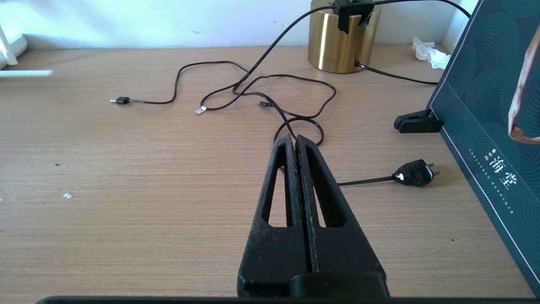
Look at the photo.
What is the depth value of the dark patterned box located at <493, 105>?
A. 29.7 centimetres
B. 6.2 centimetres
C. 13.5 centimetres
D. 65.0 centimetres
A
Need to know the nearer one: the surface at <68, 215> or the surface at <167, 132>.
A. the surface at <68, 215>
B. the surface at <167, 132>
A
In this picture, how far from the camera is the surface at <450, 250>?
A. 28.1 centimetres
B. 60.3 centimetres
A
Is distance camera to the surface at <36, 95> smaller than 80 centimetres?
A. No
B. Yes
B
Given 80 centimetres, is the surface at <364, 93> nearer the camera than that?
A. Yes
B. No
A
